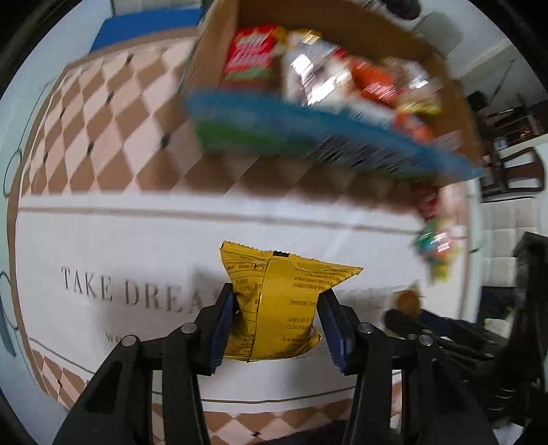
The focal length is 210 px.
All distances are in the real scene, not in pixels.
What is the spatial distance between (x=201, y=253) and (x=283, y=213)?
0.085 m

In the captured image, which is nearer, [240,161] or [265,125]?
[265,125]

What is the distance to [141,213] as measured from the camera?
17.1 centimetres

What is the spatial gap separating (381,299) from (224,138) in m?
0.231

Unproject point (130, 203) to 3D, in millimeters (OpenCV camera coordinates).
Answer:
(-140, -27, 169)

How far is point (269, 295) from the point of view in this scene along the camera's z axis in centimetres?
9.3

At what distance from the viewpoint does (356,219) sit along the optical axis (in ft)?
0.696

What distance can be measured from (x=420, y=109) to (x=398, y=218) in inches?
6.41

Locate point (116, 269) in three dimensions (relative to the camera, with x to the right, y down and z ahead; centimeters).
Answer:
(-15.5, 3.8, 16.1)

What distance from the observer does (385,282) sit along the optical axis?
0.706 feet

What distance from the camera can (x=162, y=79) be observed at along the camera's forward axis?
17.9 centimetres

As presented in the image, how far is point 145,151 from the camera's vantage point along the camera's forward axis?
174 millimetres

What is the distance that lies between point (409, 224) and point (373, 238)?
0.065 m

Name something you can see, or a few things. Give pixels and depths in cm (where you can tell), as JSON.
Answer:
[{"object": "yellow snack packet", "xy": [277, 308], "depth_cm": 9.3}, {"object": "cardboard box", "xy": [219, 44]}]

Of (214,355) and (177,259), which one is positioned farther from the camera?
(177,259)

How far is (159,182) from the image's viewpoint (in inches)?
6.93

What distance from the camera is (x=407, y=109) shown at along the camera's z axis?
20.7 centimetres

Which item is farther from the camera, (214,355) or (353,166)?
(353,166)
